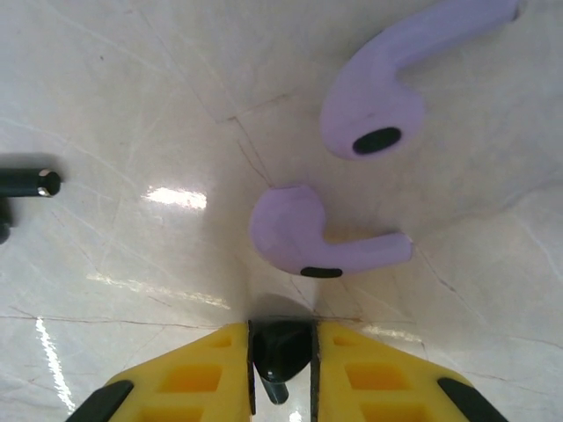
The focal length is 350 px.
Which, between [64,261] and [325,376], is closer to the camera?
[325,376]

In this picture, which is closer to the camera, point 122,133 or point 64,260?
point 122,133

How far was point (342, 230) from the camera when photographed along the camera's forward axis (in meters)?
0.074

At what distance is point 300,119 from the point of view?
0.206 feet

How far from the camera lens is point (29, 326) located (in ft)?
0.353

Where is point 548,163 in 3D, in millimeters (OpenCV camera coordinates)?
(49, -9, 61)

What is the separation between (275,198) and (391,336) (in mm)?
51

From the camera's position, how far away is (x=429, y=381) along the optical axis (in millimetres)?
61

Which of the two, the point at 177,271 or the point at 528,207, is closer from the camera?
the point at 528,207

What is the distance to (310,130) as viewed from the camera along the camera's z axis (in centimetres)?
6.4

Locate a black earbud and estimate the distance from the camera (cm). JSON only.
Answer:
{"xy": [280, 345], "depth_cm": 8.6}

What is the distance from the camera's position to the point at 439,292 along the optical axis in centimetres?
8.0

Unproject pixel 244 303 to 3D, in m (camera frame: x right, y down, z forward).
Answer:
(-0.008, 0.024, 0.090)

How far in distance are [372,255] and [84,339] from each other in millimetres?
95

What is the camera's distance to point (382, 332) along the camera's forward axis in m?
0.089

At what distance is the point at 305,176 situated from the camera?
6.9cm

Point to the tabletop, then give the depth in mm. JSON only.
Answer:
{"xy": [133, 105], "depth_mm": 65}
